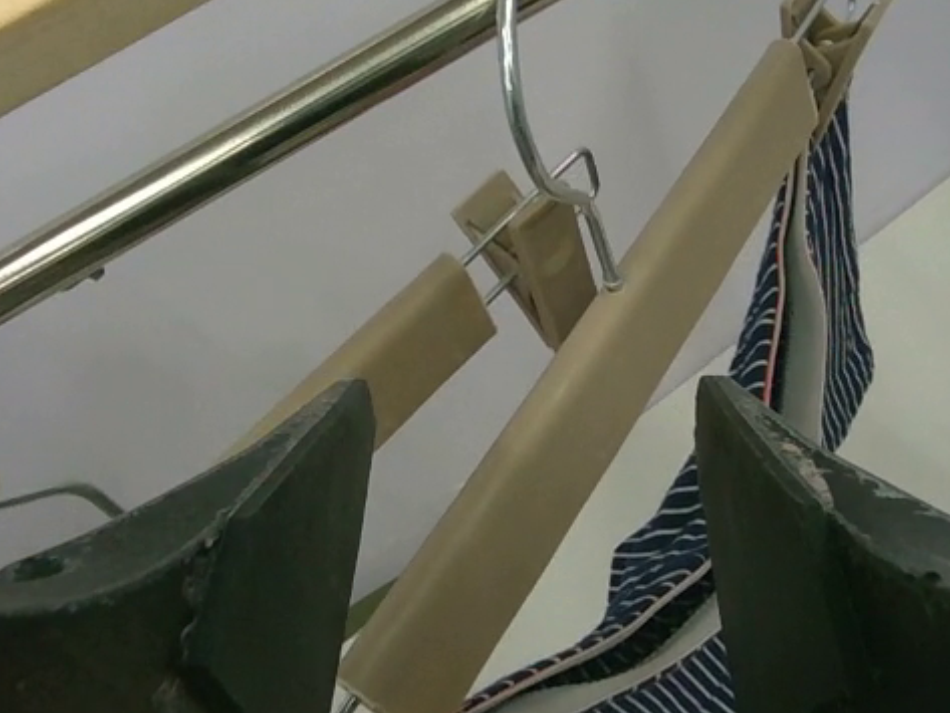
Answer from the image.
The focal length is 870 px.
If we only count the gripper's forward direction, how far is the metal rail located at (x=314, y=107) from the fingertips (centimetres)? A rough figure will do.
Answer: 3
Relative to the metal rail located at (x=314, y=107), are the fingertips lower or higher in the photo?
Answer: lower
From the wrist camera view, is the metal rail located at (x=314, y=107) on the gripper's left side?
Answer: yes
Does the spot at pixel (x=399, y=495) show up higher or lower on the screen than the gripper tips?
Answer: lower
